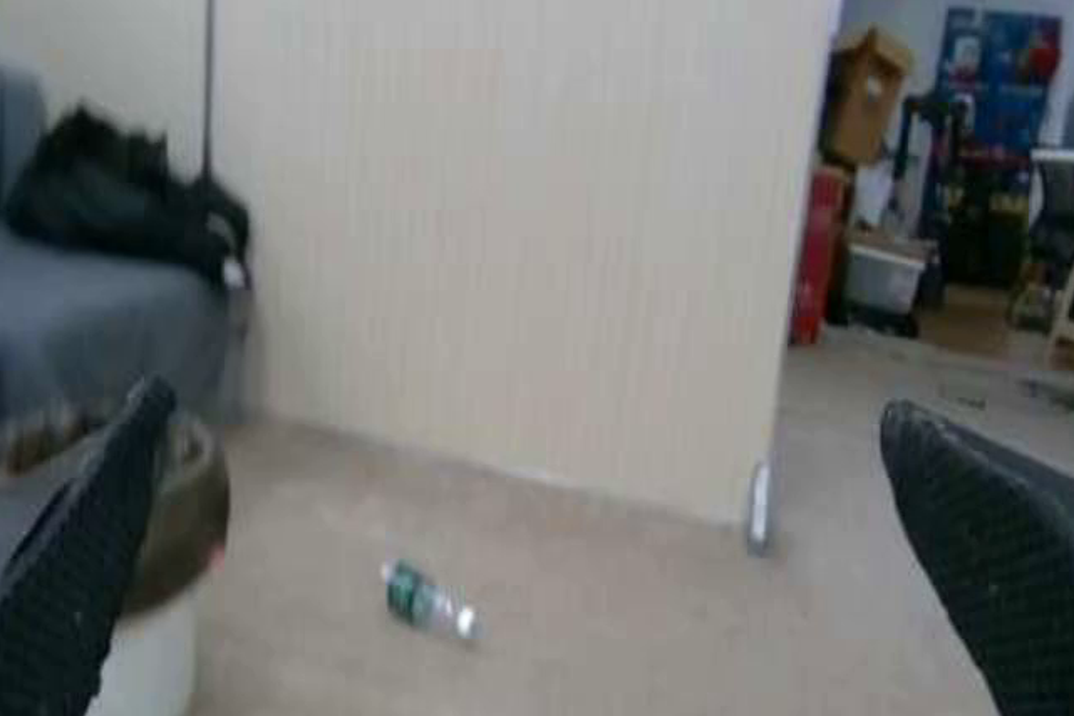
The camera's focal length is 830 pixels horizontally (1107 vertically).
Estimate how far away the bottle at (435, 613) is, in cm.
119.6
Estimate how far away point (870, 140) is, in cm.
525.8
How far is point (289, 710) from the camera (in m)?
1.058
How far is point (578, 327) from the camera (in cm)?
179.4
